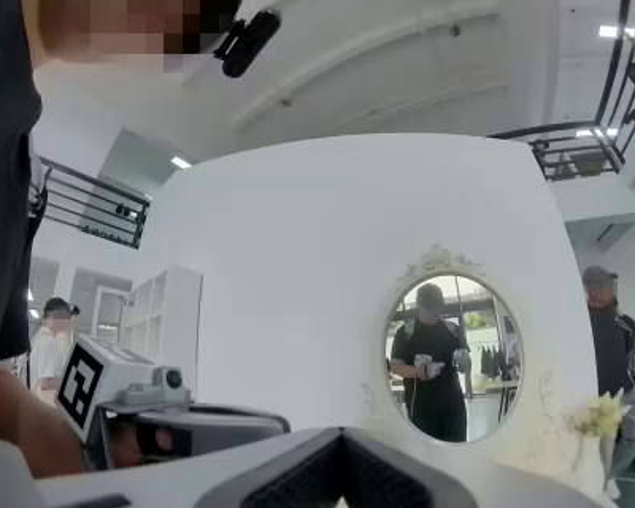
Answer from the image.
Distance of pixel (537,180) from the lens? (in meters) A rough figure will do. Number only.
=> 0.7
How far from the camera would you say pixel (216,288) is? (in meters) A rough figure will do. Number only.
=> 1.5
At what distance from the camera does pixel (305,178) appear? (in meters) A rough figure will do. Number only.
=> 1.4
